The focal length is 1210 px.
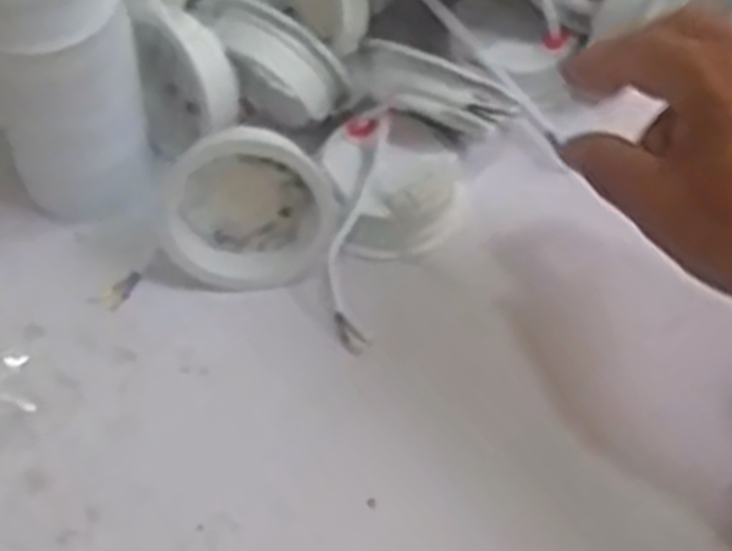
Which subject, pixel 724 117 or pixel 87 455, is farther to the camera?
pixel 87 455

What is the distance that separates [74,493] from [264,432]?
0.078 meters

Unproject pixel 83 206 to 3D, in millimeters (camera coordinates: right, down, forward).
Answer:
(-125, -30, 533)

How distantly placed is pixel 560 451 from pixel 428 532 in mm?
64

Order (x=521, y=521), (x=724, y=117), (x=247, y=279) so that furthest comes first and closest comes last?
(x=247, y=279) > (x=521, y=521) > (x=724, y=117)

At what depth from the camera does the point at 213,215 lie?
0.522m

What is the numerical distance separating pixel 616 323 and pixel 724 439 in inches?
2.60

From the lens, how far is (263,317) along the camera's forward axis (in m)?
0.511

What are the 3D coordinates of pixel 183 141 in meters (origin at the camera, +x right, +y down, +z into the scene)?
(-0.085, -0.062, 0.564)

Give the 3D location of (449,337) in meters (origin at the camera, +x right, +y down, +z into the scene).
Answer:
(0.035, 0.026, 0.504)

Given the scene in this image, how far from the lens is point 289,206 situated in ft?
1.692

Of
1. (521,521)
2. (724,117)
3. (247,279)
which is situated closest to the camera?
(724,117)

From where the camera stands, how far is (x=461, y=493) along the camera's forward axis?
1.522ft

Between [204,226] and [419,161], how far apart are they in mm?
97

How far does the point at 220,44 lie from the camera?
1.723ft

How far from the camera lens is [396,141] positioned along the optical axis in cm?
53.4

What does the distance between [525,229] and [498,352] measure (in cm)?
6.3

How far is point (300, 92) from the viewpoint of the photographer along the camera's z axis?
1.734 feet

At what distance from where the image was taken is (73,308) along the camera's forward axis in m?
0.518

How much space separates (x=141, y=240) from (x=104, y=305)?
35 mm

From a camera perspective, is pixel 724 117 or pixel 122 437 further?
pixel 122 437

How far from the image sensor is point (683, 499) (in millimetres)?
463

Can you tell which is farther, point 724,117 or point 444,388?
point 444,388
